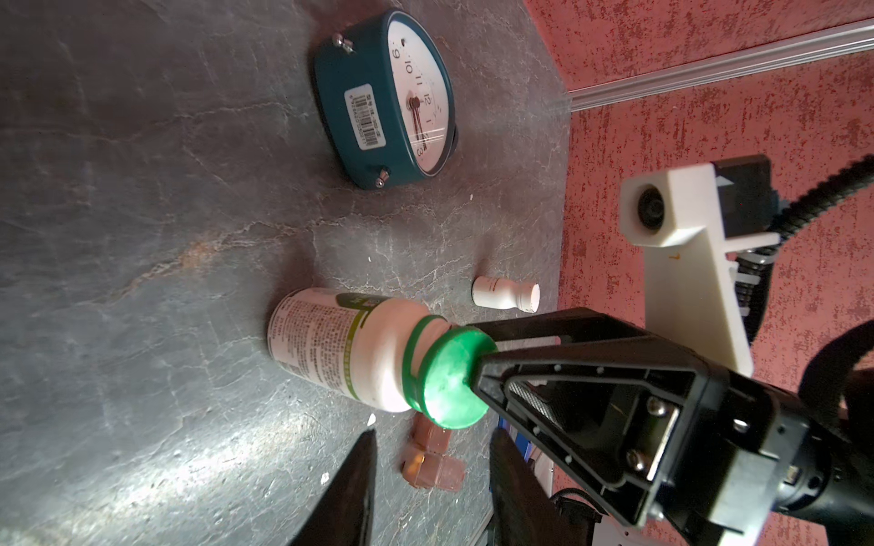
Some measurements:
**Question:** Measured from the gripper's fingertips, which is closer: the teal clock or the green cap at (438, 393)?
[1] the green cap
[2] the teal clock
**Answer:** 1

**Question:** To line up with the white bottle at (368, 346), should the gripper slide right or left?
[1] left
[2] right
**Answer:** 1

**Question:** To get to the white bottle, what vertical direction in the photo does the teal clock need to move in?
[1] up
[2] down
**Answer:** 2

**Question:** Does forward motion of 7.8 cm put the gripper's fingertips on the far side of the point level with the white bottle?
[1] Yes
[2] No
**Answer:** 1

